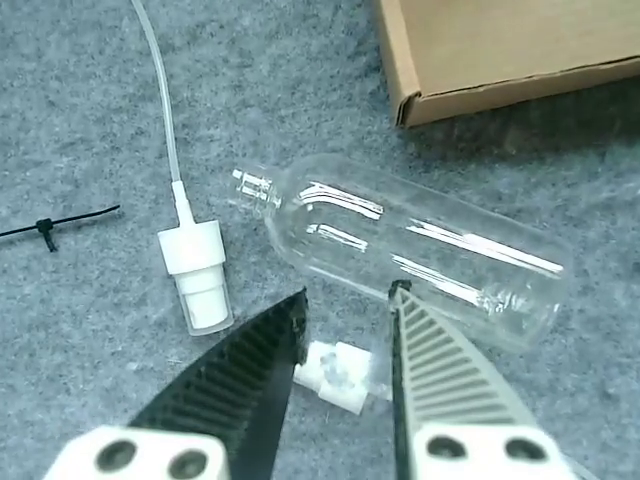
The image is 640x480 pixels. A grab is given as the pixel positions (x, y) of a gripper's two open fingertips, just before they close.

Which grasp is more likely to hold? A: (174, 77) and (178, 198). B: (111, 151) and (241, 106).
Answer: B

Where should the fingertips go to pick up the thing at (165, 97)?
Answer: [[143, 121], [205, 110]]

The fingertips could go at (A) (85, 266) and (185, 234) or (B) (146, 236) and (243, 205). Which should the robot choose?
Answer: B

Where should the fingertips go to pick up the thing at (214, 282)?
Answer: [[150, 264], [255, 251]]

